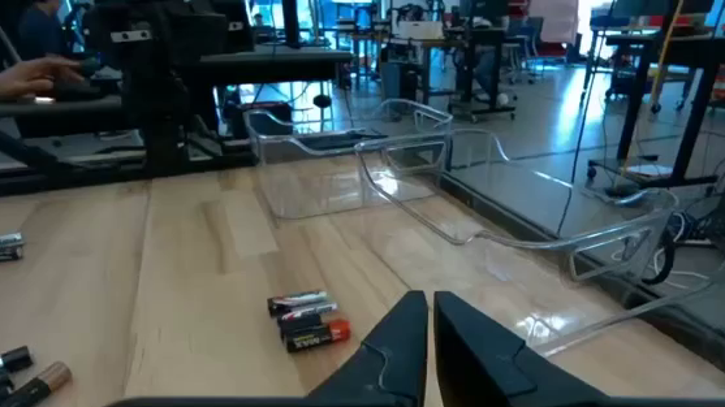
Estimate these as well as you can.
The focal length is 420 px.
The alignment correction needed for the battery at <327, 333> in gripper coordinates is 5 cm to the left and 12 cm down.
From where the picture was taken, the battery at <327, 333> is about 32 cm away.
